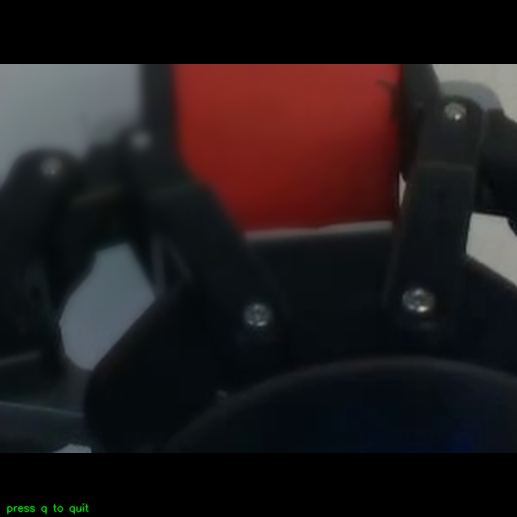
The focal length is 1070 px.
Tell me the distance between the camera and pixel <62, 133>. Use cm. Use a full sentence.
The scene depth at pixel <62, 133> is 40.3 cm.
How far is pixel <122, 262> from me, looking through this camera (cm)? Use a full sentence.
The estimated depth of pixel <122, 262> from the camera is 42.4 cm.
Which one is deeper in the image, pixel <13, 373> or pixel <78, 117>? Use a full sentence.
Between pixel <78, 117> and pixel <13, 373>, the one lying at greater depth is pixel <78, 117>.
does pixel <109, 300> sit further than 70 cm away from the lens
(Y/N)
N.
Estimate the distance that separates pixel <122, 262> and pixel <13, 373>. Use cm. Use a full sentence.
distance from pixel <122, 262> to pixel <13, 373> is roughly 27.1 cm
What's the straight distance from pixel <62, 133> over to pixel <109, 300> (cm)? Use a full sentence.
The estimated distance from pixel <109, 300> to pixel <62, 133> is 7.3 cm.
